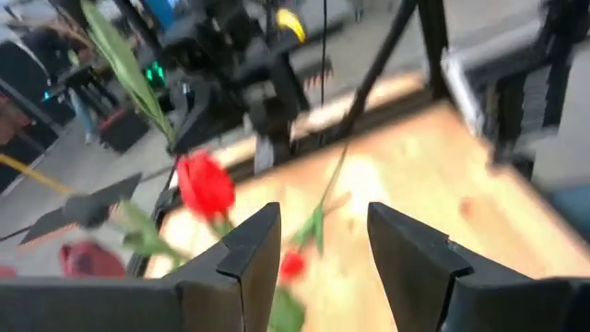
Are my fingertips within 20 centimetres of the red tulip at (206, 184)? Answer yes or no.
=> Yes
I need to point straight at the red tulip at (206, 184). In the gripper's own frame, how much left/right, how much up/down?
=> Left 7.3 centimetres / down 2.5 centimetres
